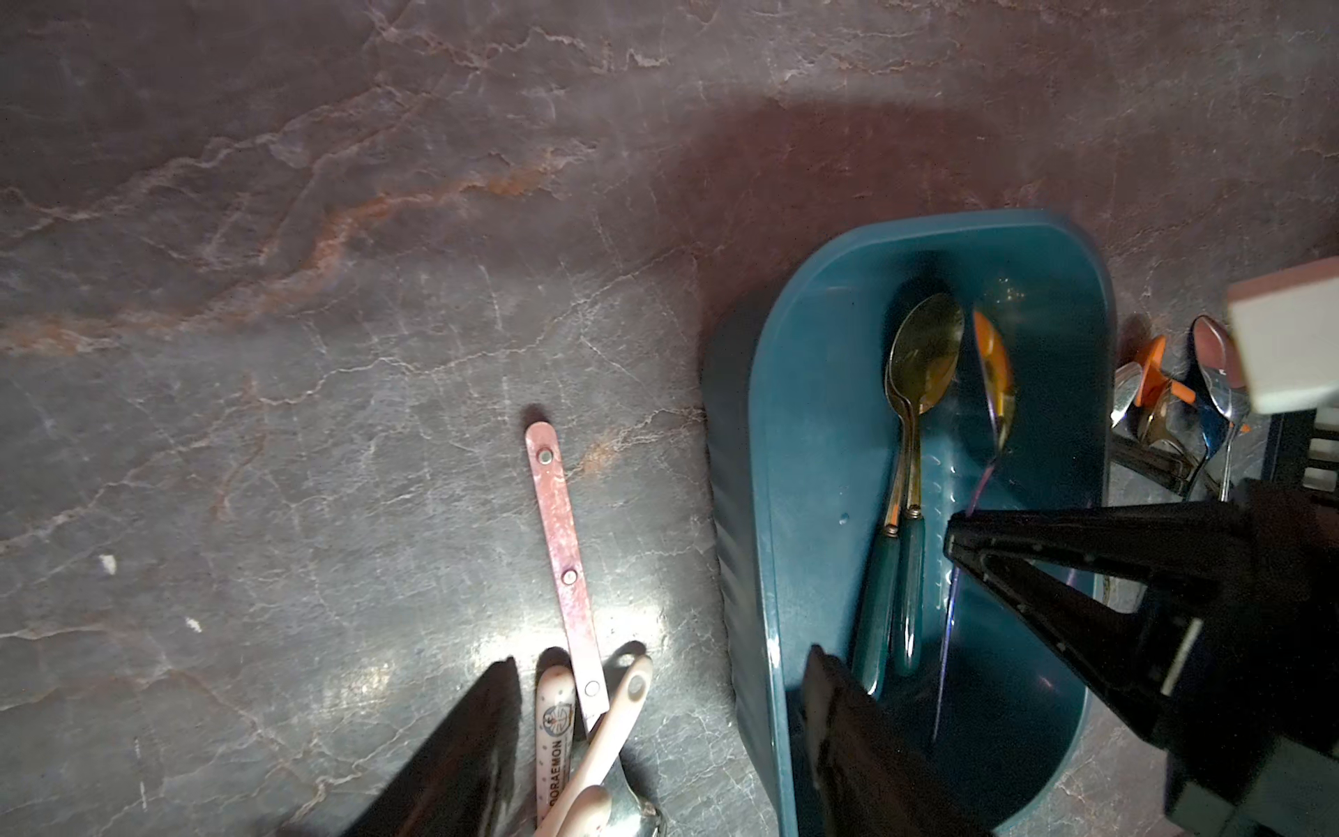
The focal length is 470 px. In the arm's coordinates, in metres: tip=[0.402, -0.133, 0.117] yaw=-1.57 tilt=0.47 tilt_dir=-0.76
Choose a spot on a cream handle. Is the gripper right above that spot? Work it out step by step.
Cream handle: at (630, 699)
Going straight down, the gripper lands at: (580, 514)
Gap right in the picture ~ 0.017 m
Gap up in the picture ~ -0.074 m
Picture right, in the arm's axes = (cos(yaw), sin(yaw)) = (cos(-1.57), sin(-1.57)) = (0.001, -1.000)
Picture up, in the arm's axes = (-sin(yaw), cos(yaw)) = (1.000, 0.001)
Move = gap right * picture right + gap up * picture up = 0.017 * (0.001, -1.000) + (-0.074) * (1.000, 0.001) = (-0.074, -0.017) m
New position = tip + move = (0.402, -0.133) + (-0.074, -0.017) = (0.328, -0.150) m
Distance to move = sqrt((-0.074)**2 + (-0.017)**2) = 0.076 m
Lined up (within 0.02 m)? 0.076 >= 0.02, so no
